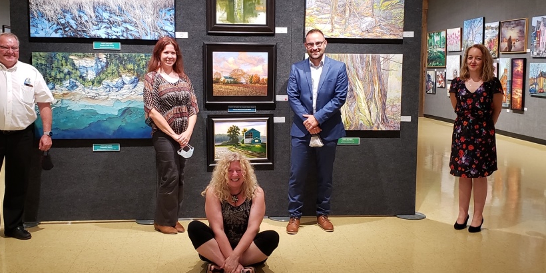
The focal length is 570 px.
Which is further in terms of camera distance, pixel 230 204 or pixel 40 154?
pixel 40 154

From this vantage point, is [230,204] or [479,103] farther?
[479,103]

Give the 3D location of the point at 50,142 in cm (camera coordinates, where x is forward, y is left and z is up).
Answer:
(472, 186, -5)

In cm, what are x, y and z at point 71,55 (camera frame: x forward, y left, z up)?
(501, 179, 72)

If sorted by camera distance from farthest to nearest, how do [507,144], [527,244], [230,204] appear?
[507,144]
[527,244]
[230,204]

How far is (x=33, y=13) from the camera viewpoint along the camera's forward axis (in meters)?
4.89

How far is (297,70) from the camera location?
5.02 meters

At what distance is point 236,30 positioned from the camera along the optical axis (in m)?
5.19

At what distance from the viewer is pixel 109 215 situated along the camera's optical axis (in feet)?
17.2

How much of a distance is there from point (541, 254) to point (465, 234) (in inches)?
26.5

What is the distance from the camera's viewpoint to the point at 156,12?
5.06m

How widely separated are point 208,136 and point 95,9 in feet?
4.97

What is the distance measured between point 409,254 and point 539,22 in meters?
8.22

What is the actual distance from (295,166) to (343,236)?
0.73m

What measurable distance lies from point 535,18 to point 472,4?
2.88 metres

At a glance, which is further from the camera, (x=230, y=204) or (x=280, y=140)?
(x=280, y=140)

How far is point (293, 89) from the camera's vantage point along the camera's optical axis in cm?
502

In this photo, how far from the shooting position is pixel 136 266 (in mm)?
4078

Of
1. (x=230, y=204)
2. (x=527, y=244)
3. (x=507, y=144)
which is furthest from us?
(x=507, y=144)

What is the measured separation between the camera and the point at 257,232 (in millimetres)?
3769

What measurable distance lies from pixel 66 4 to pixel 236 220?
2.58 metres

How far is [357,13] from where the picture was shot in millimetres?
5326

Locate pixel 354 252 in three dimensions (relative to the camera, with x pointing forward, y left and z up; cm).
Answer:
(448, -63, -90)
